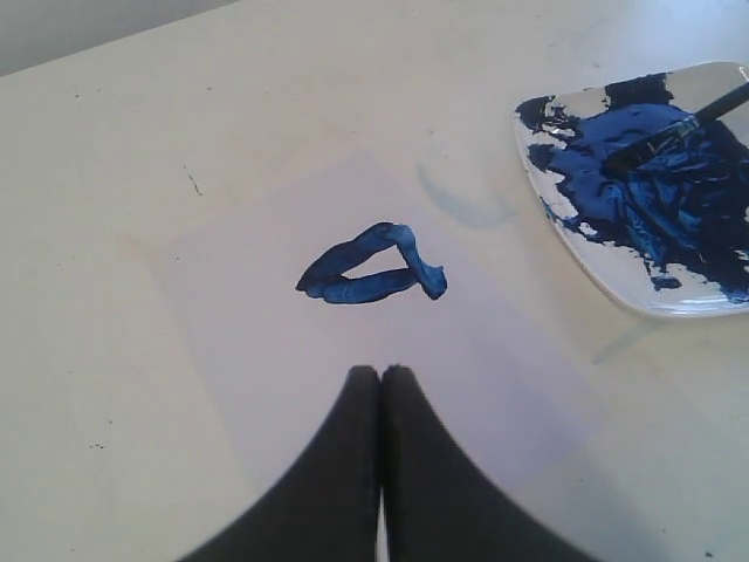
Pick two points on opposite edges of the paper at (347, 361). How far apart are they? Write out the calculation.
Physical size ≈ 20.6 cm
Opposite edges: (224, 419), (500, 291)
Apparent size = √((500 − 224)² + (419 − 291)²) = 304 px
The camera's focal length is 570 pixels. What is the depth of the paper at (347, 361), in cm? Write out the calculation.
Depth = focal length × physical size / apparent size = 570 × 20.6 / 304 = 38.6 cm
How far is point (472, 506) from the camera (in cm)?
7.0
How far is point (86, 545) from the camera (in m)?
0.323
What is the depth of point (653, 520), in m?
0.315
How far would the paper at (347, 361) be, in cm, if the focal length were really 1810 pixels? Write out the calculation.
Depth = focal length × physical size / apparent size = 1810 × 20.6 / 304 = 122.7 cm
